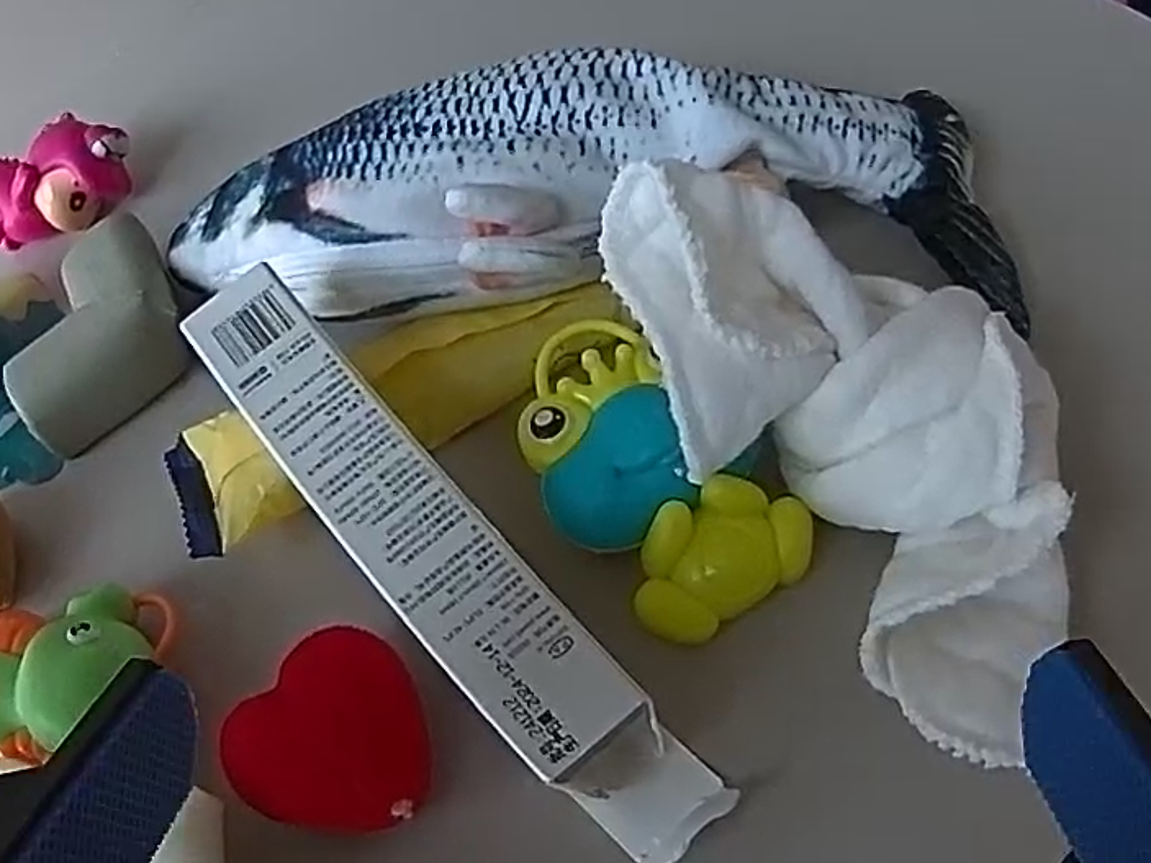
Considering the gripper fingers open to 0.5 inches, is the long white carton at x=501, y=634 narrow enough to fit between them?

no

To be placed on the long white carton at x=501, y=634, does the white cloth at x=911, y=411 have to go down or up in the frame?

down

If the frog toy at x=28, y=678 stays put, which way does the long white carton at x=501, y=634 go to reach it, right or left?

left

Taking the long white carton at x=501, y=634 as the fixed target, in which direction, right or left, must the white cloth at x=911, y=411 travel within the frame?

left

hey, in this photo is the red heart on the left or right side of the white cloth at x=911, y=411?

left

Toward the white cloth at x=911, y=411 in the image: is the red heart moved up or down?

up

With respect to the picture, does the frog toy head down or up to reach the white cloth at x=911, y=411?

up

